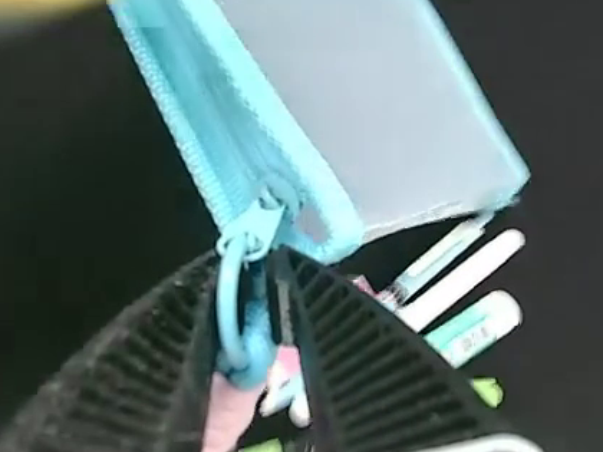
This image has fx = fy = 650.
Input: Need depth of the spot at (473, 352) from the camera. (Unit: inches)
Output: 12.8 in
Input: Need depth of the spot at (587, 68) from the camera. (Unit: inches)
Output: 14.7 in
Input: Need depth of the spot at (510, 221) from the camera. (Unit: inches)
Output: 13.6 in
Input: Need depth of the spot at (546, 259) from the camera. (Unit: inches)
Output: 13.7 in
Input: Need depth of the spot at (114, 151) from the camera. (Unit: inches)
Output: 10.8 in
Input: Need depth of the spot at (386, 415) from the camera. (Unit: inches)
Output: 3.7 in
